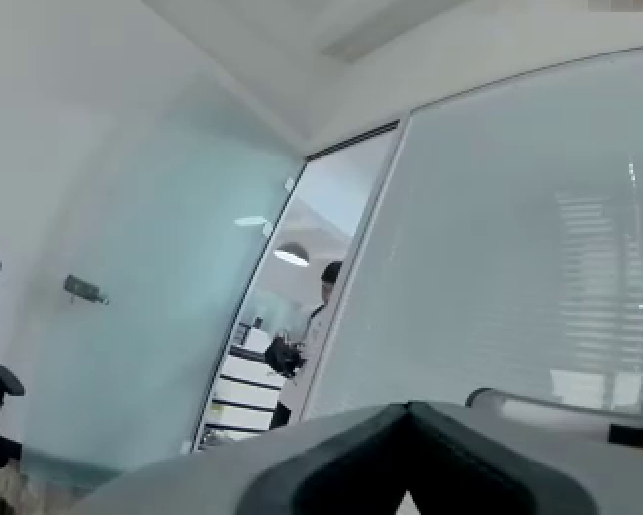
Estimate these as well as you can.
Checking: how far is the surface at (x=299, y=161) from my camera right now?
223 cm.

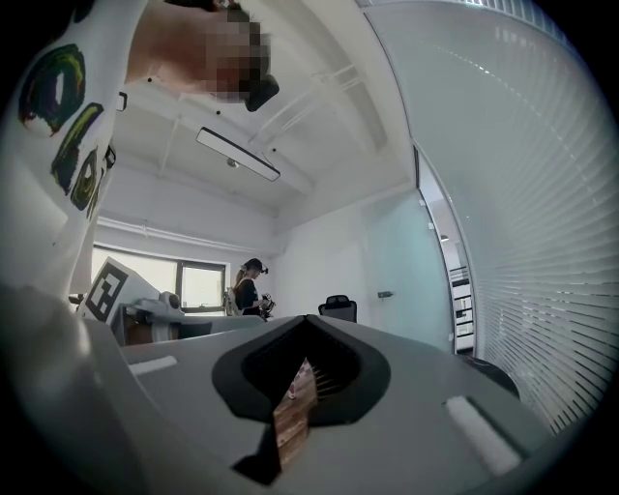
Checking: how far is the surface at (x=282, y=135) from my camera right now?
209 cm.

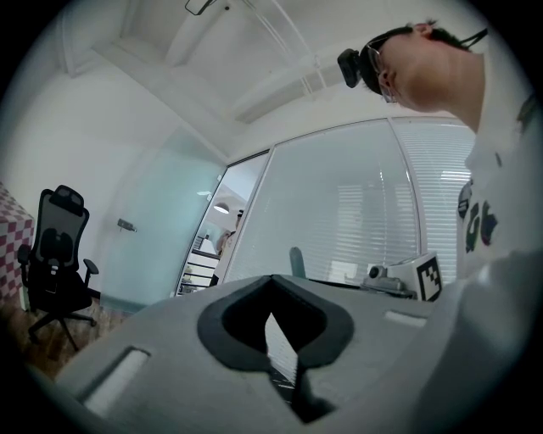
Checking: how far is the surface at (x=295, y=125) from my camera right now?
130 cm.

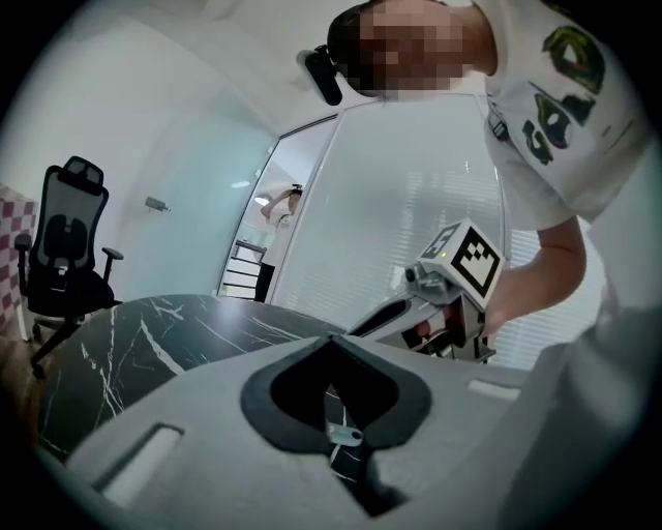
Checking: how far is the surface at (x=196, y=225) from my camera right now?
121 cm.

